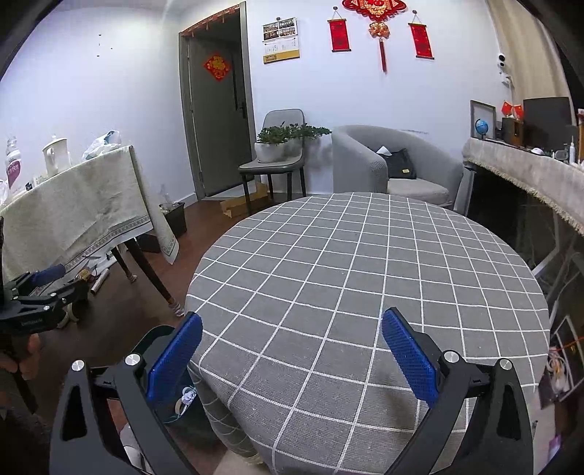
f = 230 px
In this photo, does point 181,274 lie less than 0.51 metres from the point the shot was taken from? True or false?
False
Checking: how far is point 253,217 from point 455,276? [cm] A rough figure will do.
33 centimetres
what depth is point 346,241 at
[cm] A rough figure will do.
30 centimetres
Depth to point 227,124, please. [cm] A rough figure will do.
233 centimetres
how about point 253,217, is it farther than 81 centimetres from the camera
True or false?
False
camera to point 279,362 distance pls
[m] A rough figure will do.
0.15 metres
